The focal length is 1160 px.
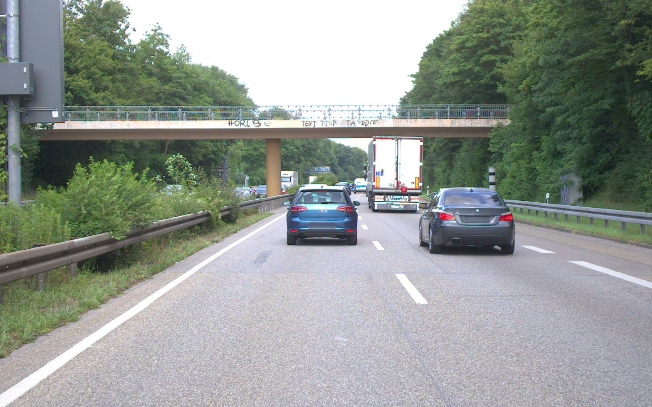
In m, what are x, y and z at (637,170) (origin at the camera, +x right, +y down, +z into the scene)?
(11.97, -1.10, 44.41)

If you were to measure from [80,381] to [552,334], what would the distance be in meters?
5.22

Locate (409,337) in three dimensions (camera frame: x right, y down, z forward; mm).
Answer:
(851, 1373, 11591)

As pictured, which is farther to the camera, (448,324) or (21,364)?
(448,324)

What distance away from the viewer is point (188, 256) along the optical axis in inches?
902

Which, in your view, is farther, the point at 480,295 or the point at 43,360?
the point at 480,295

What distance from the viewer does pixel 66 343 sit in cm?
1094

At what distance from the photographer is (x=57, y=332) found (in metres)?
11.7

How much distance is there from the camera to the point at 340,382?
887cm

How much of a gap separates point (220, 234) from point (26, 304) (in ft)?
62.1

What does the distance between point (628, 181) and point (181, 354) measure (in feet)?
122

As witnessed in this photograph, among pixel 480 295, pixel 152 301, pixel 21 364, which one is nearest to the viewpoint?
pixel 21 364

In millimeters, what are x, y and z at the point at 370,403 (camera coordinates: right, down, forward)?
(325, 1404, 8049)

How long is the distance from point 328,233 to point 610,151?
27.2 m

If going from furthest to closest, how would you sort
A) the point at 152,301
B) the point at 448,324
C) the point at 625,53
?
the point at 625,53 → the point at 152,301 → the point at 448,324

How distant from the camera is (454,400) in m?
8.18

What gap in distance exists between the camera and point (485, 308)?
14492 mm

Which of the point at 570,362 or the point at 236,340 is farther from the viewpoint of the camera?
the point at 236,340

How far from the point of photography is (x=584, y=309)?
14.4 metres

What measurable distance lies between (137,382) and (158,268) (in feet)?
34.8

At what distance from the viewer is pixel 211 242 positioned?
2814 centimetres

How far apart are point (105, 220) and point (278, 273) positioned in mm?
3282

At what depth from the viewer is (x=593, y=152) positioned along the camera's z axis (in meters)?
50.3
